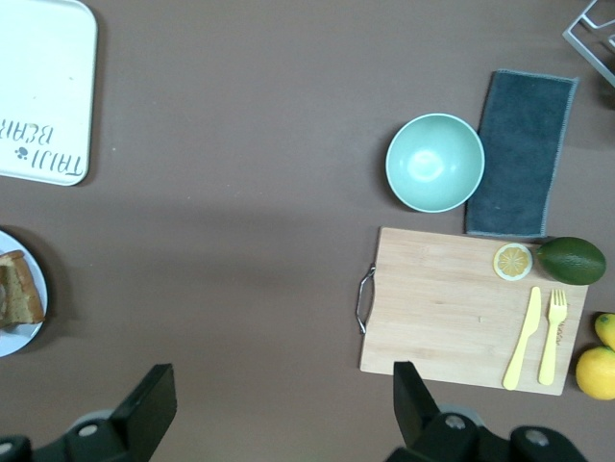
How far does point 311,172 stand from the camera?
0.562 m

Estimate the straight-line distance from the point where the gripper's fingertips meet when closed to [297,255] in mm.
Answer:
418

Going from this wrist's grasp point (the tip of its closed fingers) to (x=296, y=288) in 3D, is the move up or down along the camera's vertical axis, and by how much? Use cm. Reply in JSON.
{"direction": "down", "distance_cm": 2.8}

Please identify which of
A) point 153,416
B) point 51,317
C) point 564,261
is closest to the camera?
point 153,416

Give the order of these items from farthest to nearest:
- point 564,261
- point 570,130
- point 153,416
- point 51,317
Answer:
point 51,317 > point 570,130 > point 564,261 > point 153,416

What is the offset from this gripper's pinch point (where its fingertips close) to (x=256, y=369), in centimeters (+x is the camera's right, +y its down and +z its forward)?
(-7.7, 16.5, 44.8)

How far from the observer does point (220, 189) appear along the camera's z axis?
570mm

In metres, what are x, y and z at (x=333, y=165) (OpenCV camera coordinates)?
(0.036, -0.101, 0.559)

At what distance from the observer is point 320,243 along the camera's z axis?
0.578m

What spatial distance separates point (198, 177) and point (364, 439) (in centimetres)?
50.9

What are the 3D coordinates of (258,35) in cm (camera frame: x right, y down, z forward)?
(-7.3, -28.5, 53.4)

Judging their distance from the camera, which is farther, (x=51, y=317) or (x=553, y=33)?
(x=51, y=317)

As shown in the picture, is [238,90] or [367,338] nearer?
[238,90]

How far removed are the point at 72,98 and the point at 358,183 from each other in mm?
449

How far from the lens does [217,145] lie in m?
0.560

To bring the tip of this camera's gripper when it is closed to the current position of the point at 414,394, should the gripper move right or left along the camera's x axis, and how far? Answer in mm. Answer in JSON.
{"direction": "right", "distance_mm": 45}

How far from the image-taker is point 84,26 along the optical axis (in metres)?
0.536

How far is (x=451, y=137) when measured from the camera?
20.54 inches

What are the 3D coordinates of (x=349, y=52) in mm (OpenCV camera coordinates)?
(57, -260, 534)

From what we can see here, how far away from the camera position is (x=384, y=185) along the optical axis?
56.1cm

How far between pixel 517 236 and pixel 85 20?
0.715 m

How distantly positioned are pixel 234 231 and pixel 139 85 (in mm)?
259

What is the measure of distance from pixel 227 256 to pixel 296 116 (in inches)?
9.38

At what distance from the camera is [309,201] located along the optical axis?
569 mm

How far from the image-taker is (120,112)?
0.557m

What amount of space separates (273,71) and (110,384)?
0.575 meters

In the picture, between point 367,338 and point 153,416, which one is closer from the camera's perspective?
point 153,416
